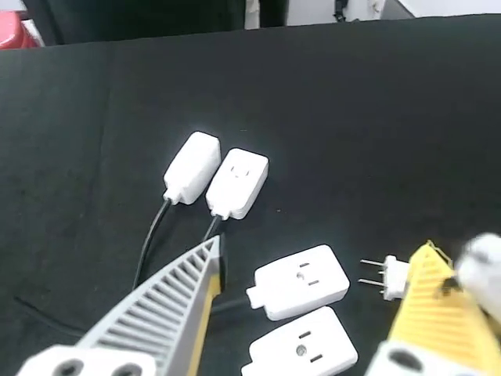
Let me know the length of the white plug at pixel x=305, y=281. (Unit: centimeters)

My estimate is 6.1 centimeters.

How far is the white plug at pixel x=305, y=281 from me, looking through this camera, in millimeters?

219 millimeters, roughly.

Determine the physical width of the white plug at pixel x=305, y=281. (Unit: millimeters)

34 millimeters, roughly.

